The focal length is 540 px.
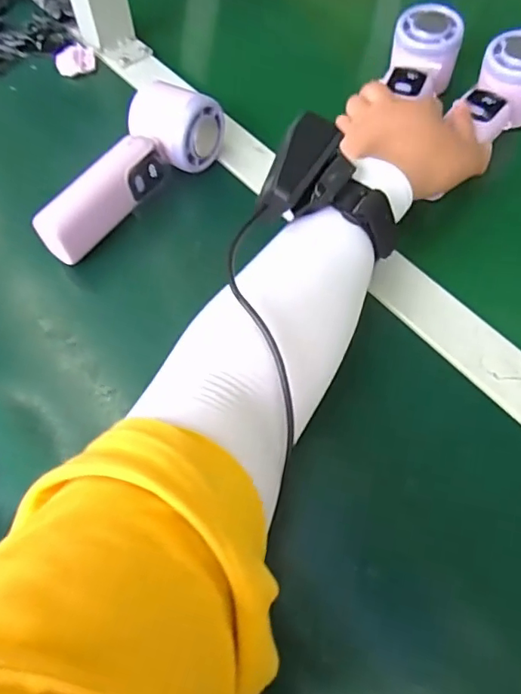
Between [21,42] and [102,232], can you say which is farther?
[21,42]

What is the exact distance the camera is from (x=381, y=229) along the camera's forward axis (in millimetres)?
322

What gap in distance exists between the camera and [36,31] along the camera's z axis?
0.542 meters

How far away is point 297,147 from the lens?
0.311m

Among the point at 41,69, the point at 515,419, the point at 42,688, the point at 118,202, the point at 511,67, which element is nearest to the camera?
the point at 42,688

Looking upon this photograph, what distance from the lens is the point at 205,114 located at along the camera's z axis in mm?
405

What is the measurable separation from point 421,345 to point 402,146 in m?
0.136

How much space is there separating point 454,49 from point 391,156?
0.175 metres

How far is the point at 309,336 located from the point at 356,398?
2.90 inches

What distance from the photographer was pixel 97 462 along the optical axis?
0.696 ft

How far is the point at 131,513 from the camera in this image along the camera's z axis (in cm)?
18.4

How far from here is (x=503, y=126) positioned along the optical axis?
429mm

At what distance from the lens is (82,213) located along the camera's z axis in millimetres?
362

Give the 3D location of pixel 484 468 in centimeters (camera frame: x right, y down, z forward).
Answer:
(13.2, 7.2, 31.7)

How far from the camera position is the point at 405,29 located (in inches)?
18.03

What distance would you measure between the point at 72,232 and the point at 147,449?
0.213 m

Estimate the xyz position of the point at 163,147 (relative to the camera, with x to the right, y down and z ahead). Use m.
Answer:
(-0.073, -0.150, 0.403)

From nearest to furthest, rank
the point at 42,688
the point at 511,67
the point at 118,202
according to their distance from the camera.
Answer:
1. the point at 42,688
2. the point at 118,202
3. the point at 511,67

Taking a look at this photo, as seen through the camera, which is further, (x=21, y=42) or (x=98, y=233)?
(x=21, y=42)

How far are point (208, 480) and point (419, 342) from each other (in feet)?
0.643

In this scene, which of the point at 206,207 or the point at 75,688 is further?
the point at 206,207

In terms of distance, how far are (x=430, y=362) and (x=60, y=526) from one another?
0.245m

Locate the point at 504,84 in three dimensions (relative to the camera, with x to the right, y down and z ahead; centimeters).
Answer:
(19.6, -21.1, 43.1)
